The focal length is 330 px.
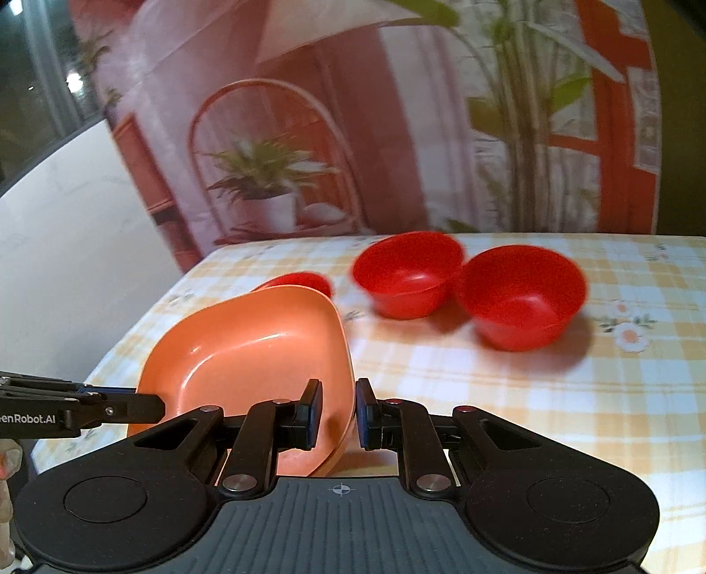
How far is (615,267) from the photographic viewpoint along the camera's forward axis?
282mm

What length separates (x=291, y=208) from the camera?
64.8cm

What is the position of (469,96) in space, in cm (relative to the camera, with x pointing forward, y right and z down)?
(36.6, 18.0, -29.6)

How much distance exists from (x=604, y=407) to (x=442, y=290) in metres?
0.179

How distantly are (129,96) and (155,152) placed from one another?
0.188 meters

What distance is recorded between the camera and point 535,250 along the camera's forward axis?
27.4cm

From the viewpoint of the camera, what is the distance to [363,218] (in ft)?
1.973

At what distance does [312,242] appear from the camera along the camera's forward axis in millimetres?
550

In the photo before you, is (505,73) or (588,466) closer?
(588,466)

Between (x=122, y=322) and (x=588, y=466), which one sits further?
(x=122, y=322)

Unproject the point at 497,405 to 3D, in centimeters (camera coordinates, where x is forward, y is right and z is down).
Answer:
(22.5, 12.0, 7.4)

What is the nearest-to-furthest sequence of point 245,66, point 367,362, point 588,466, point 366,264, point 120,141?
point 588,466 < point 367,362 < point 366,264 < point 245,66 < point 120,141

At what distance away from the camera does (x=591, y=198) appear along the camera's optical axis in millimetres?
358

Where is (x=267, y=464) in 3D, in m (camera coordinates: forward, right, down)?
(0.062, -0.015, 0.033)

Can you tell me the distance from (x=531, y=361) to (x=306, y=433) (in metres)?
0.229

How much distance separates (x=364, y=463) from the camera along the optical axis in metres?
0.223

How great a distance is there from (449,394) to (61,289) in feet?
3.796

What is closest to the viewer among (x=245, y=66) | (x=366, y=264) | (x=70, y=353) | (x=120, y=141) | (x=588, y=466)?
(x=588, y=466)

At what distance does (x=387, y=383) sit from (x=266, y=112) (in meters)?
0.513

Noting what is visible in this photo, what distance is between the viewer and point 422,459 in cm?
6.3

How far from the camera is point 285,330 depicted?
20.1cm

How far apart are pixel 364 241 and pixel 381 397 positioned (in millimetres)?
292

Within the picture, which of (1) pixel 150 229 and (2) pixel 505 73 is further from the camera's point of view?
(1) pixel 150 229
